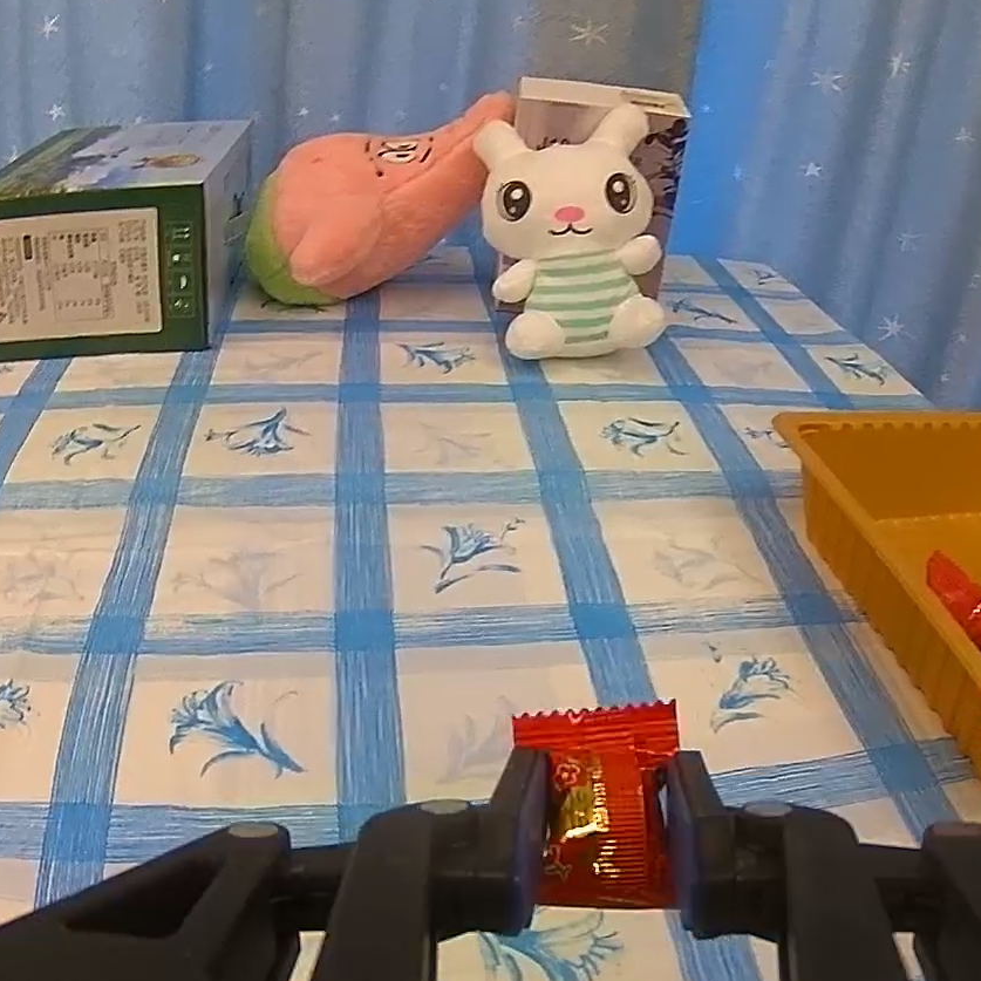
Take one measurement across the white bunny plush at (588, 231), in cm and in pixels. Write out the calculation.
True span ≈ 11.6 cm
Edge pixels: (491, 242), (646, 226)
Span in the image = √((646 − 491)² + (242 − 226)²) = 156 px
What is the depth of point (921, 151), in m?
0.849
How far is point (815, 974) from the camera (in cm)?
6.7
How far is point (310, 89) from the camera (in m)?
0.807
